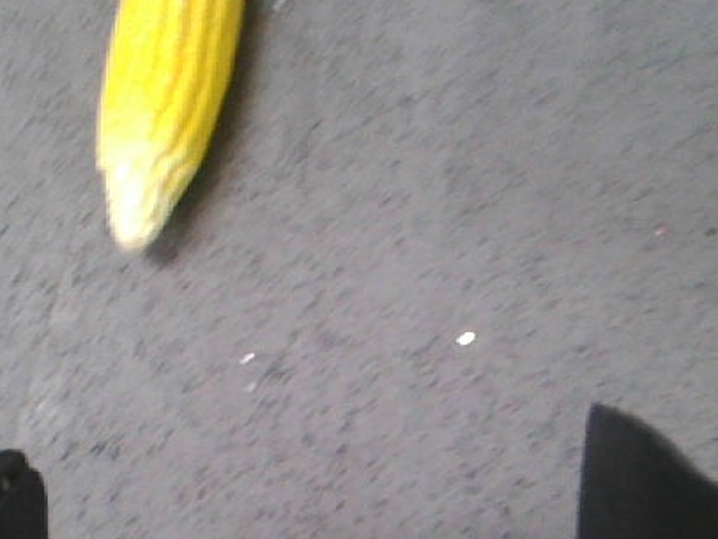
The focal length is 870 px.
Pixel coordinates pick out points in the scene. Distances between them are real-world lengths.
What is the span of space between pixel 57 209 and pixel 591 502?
266 millimetres

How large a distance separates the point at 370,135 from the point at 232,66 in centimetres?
7.0

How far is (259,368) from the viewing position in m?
0.299

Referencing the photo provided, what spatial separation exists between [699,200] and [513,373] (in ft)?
0.338

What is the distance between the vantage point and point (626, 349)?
12.00 inches

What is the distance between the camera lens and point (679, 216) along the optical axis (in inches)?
13.11

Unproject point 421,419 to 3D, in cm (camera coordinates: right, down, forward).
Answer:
(2.1, 5.0, 29.0)

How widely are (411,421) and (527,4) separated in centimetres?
20.2

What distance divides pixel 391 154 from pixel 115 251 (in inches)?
4.48

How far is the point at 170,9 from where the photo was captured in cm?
32.5

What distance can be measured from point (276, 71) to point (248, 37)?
0.024m

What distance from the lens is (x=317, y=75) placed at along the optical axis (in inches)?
14.47

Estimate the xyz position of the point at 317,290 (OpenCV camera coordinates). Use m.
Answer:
(-0.015, 0.008, 0.315)

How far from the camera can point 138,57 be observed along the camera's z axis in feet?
1.032

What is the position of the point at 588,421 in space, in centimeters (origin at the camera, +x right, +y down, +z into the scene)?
(7.4, 4.9, 29.0)

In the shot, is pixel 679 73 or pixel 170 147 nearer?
pixel 170 147

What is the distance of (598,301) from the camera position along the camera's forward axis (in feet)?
1.030

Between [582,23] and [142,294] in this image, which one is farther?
[582,23]

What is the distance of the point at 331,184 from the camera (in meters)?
0.339

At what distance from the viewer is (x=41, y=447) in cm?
28.3

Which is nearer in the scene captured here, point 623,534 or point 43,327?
point 623,534

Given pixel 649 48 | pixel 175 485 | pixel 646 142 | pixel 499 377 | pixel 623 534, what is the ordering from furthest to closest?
pixel 649 48, pixel 646 142, pixel 499 377, pixel 175 485, pixel 623 534

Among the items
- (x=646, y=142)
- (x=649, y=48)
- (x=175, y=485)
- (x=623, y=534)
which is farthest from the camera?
(x=649, y=48)
